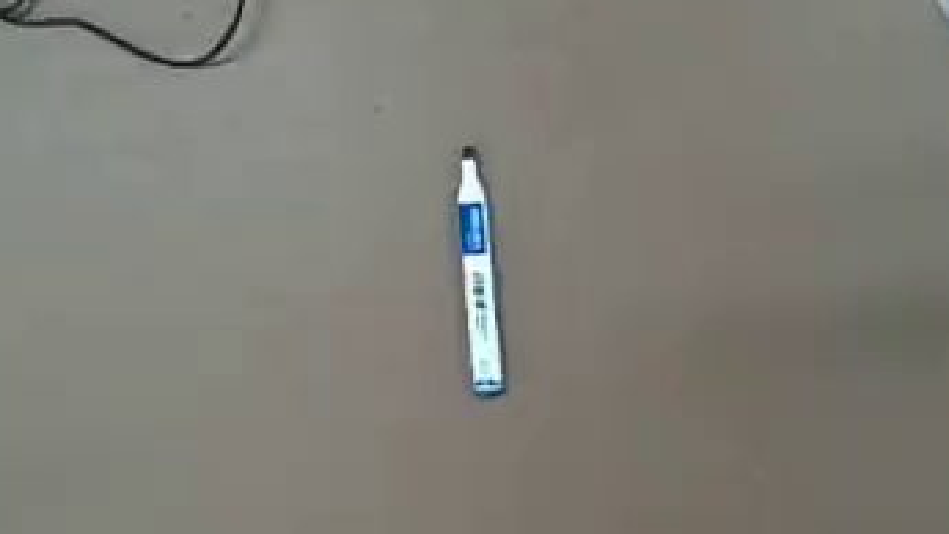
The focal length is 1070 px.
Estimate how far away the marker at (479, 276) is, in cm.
58.5
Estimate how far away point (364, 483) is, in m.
0.606
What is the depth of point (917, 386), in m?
0.582
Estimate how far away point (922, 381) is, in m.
0.582
